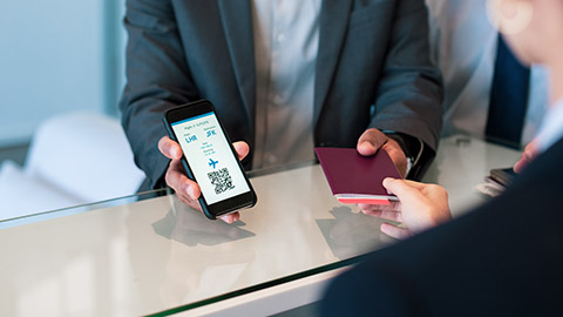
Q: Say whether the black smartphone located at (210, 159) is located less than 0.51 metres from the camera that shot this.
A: no
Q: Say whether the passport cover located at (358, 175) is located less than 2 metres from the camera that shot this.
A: yes
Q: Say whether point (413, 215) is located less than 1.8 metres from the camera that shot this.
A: yes
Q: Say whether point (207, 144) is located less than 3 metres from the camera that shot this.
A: yes
